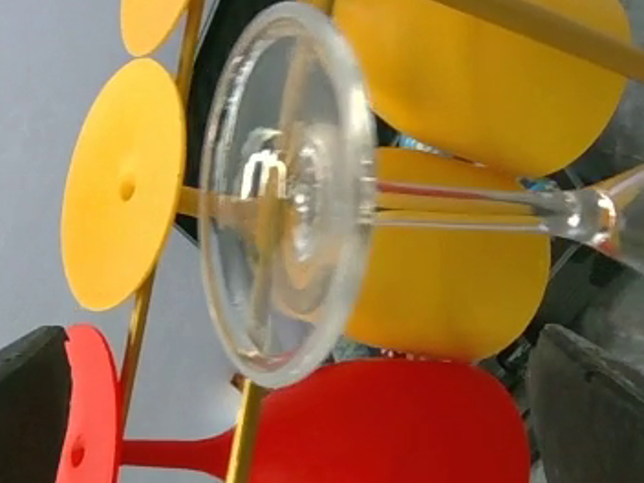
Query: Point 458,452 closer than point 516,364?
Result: yes
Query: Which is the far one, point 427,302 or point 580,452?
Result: point 427,302
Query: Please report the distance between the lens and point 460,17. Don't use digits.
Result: eleven inches
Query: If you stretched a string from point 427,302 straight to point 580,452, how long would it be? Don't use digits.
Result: seven inches
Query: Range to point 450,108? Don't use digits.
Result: eleven inches
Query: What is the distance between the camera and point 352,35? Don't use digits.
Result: eleven inches
